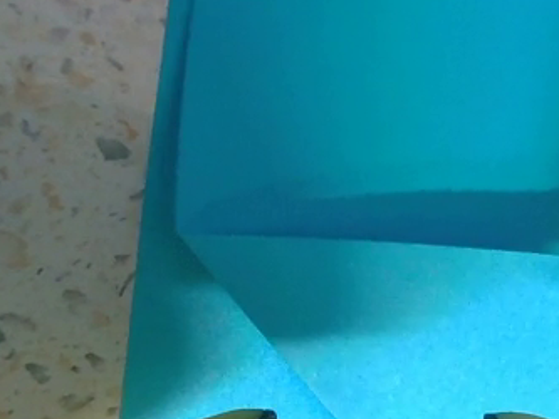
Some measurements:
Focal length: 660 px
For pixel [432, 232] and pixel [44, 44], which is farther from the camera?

Pixel [432, 232].

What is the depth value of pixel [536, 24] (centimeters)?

11.9 cm.

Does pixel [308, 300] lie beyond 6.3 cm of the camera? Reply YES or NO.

YES.

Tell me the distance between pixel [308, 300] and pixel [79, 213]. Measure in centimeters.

4.0 cm.

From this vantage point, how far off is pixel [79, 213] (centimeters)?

8.5 cm.

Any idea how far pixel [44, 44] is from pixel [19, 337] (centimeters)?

3.6 cm.

